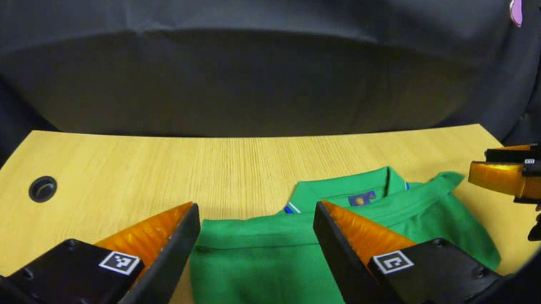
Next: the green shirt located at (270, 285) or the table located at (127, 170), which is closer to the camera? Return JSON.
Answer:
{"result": "green shirt"}
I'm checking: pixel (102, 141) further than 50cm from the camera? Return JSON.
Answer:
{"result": false}
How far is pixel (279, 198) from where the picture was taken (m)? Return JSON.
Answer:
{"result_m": 0.239}
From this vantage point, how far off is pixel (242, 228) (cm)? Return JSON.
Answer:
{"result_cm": 20.1}
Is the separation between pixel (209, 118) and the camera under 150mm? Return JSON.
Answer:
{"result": false}
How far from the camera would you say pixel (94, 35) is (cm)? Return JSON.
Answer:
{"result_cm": 17.4}
